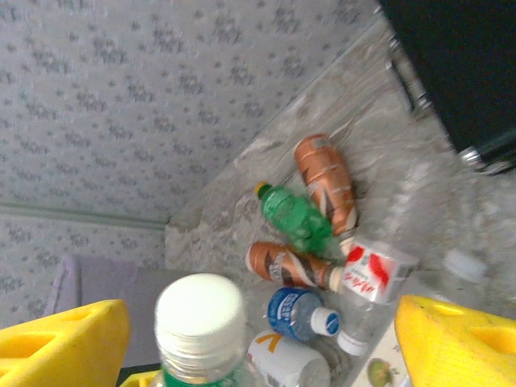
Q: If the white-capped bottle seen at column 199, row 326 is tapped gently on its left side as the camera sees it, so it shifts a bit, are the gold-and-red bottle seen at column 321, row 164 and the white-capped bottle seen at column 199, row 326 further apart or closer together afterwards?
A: closer together
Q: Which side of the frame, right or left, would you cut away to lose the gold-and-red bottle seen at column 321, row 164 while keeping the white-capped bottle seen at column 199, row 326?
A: right
